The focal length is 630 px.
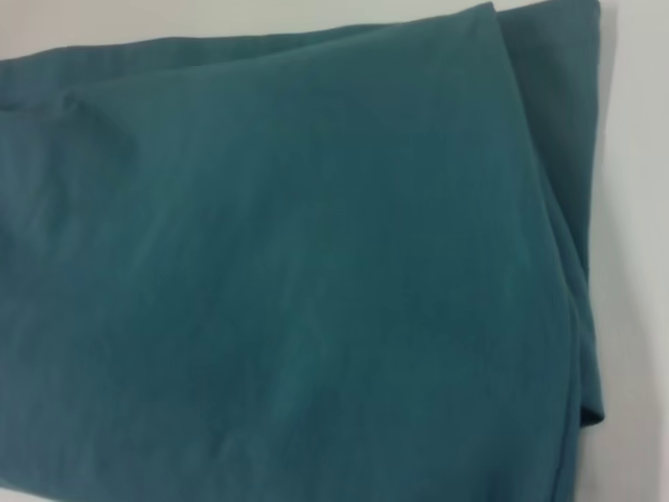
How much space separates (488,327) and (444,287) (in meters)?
0.023

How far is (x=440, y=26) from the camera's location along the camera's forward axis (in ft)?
0.948

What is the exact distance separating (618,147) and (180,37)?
0.235m

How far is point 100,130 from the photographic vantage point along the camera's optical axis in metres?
0.332

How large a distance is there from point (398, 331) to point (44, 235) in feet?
0.631

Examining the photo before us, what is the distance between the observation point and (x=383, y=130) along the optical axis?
0.278 m

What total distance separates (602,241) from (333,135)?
0.121 metres

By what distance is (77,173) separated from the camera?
12.87 inches

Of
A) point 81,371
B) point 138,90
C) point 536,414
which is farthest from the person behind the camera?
point 138,90

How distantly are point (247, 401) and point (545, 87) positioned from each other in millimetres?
176

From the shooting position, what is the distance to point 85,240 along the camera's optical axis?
12.21 inches

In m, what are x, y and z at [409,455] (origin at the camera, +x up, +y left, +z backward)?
(-0.071, -0.024, -0.222)

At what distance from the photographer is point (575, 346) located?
0.712 ft

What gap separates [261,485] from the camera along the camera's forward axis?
237 mm

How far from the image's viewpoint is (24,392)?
28.6 cm

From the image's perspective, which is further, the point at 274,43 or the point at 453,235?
the point at 274,43

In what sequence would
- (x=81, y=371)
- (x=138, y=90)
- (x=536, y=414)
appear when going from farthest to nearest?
(x=138, y=90)
(x=81, y=371)
(x=536, y=414)

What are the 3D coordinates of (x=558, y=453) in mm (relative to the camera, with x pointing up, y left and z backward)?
(-66, -71, -209)

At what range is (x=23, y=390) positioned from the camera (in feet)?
0.939

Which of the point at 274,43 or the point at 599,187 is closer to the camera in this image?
the point at 599,187

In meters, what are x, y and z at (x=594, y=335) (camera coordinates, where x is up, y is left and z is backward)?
(-0.028, -0.087, -0.219)

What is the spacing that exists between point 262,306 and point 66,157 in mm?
147

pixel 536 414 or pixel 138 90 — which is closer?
pixel 536 414
